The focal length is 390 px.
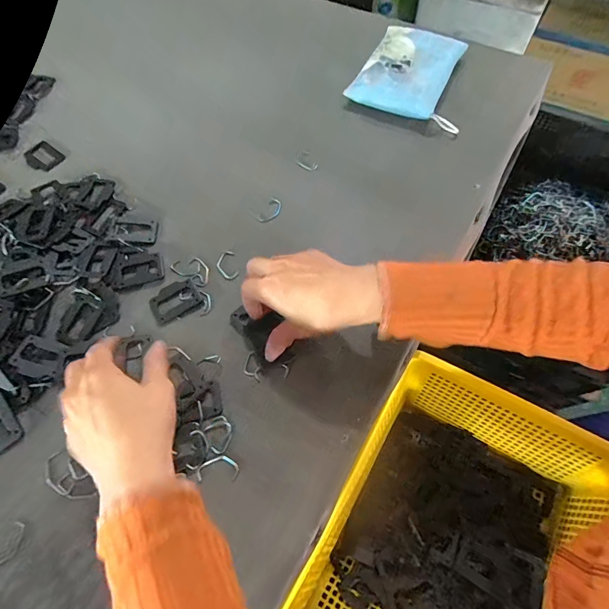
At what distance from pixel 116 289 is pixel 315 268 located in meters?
0.234

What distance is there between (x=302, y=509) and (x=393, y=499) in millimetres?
139

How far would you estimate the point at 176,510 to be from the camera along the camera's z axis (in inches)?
8.78

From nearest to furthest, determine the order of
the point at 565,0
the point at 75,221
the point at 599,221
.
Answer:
1. the point at 75,221
2. the point at 599,221
3. the point at 565,0

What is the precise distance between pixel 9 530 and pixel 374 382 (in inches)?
13.22

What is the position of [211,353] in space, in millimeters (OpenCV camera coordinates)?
(-91, 48, 378)

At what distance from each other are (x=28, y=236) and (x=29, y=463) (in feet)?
0.806

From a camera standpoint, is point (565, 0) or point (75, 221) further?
point (565, 0)

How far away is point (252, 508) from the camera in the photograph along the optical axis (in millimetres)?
321

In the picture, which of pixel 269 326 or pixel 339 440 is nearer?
pixel 339 440

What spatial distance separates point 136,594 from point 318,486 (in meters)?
0.164

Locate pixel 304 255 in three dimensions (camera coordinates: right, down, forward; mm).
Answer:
(0, -43, 338)

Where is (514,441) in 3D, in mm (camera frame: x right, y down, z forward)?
(227, 148, 418)

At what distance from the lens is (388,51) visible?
53.3 centimetres

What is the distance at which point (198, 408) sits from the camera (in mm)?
354

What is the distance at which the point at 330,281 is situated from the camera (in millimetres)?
307

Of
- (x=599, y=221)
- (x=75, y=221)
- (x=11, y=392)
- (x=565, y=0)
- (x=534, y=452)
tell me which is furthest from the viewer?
(x=565, y=0)

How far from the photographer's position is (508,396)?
383 mm

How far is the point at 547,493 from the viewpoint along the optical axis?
16.76 inches

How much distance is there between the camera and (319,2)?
63.7 centimetres

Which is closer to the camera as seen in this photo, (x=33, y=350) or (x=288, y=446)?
(x=288, y=446)

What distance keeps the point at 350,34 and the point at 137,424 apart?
0.651 meters

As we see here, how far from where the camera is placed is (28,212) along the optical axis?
1.488ft
